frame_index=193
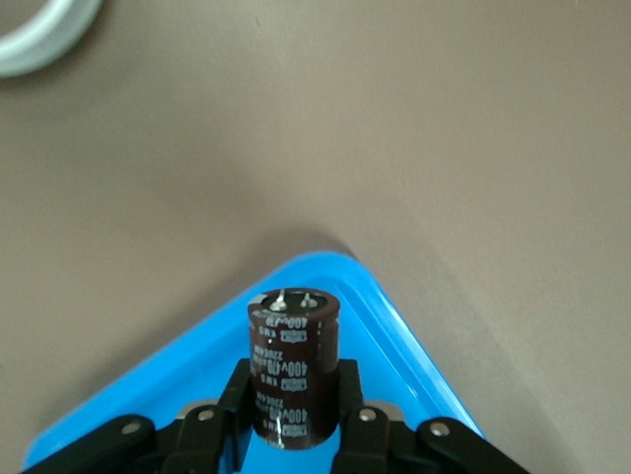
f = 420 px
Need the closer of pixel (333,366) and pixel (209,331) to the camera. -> Pixel (333,366)
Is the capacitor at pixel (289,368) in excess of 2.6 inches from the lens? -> Yes
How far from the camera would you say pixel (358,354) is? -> ~10.8 inches
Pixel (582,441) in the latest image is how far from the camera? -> ~10.9 inches
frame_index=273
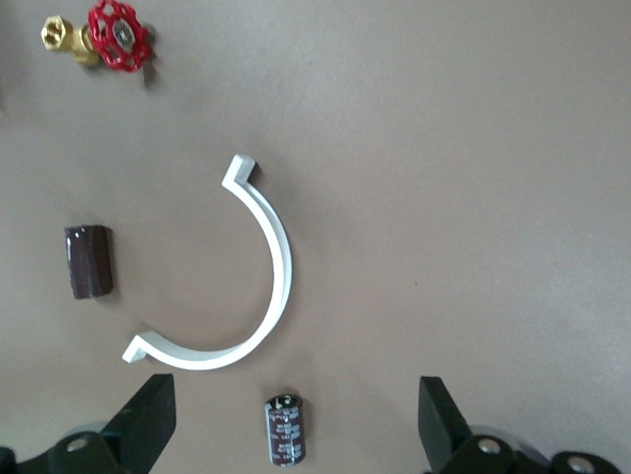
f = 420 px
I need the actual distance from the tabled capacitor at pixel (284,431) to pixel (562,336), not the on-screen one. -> ~8.6 inches
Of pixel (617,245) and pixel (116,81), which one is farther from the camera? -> Pixel (116,81)
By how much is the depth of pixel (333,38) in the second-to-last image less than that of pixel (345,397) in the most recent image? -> 3.0 inches
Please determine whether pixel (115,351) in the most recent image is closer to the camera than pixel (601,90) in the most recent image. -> No
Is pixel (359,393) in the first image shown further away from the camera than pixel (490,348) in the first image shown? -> No
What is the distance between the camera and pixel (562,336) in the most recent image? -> ~11.4 inches
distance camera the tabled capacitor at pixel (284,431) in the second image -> ~12.5 inches
